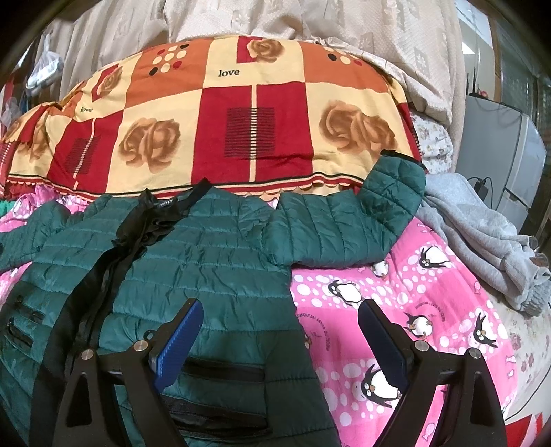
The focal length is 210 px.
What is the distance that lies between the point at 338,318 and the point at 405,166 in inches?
12.51

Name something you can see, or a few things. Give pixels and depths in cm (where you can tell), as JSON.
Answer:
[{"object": "green jacket", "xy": [207, 261], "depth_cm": 26.5}, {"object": "grey knitted garment", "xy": [482, 234]}]

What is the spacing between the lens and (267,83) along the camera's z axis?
1.409ft

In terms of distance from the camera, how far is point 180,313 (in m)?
0.093

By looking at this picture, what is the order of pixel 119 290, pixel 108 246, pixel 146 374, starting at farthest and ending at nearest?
1. pixel 108 246
2. pixel 119 290
3. pixel 146 374

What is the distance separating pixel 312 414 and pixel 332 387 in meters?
0.051

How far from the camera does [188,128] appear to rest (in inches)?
17.07

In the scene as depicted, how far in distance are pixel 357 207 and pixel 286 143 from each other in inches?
8.63

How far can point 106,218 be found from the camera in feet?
1.050

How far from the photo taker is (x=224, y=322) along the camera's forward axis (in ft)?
0.618

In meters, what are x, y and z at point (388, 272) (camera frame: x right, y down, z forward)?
(0.191, 0.050, 0.329)

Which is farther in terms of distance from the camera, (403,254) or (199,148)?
(199,148)

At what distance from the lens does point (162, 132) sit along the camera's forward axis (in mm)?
429

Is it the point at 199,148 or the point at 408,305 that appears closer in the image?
the point at 408,305

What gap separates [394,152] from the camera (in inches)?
14.08

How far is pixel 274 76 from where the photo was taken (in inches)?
16.73

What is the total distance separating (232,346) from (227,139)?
439 millimetres

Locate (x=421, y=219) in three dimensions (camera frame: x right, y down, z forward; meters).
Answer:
(0.283, -0.048, 0.348)
